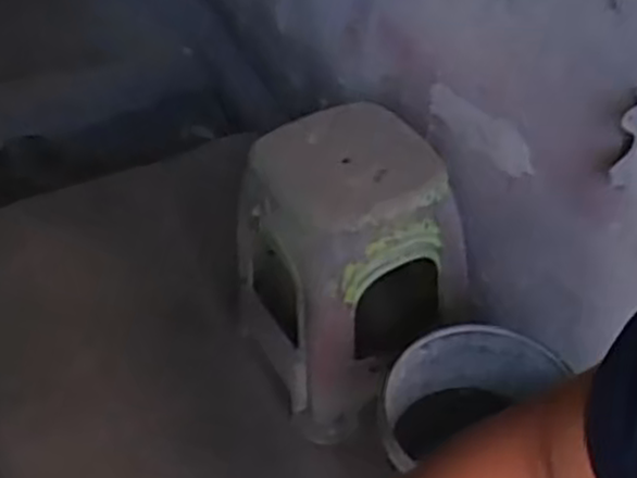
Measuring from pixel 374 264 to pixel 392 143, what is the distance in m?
0.266

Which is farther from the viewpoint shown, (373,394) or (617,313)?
(373,394)

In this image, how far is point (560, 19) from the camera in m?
1.482

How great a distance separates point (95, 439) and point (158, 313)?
0.329 m

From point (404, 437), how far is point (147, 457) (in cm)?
52.9

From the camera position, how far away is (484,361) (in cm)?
144.8

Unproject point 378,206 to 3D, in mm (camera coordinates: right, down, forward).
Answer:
(104, -55, 1438)

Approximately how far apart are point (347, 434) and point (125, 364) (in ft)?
1.674

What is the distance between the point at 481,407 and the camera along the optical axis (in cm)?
156.0

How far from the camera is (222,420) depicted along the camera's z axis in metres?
1.726

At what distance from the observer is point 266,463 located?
5.496ft

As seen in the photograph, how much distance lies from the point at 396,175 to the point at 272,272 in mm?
478

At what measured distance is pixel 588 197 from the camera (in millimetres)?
1375

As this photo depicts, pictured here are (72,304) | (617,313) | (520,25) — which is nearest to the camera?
(617,313)

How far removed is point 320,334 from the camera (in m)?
1.543

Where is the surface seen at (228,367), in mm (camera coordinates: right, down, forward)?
(-195, 281, 1818)

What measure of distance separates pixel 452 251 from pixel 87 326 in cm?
84.4

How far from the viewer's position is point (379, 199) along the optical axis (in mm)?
1462

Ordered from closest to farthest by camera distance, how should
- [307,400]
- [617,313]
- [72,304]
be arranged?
[617,313] → [307,400] → [72,304]

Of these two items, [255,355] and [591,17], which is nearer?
[591,17]

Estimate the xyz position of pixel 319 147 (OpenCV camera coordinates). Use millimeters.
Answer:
(2, -168, 1540)

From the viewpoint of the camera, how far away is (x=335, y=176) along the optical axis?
150.0 centimetres
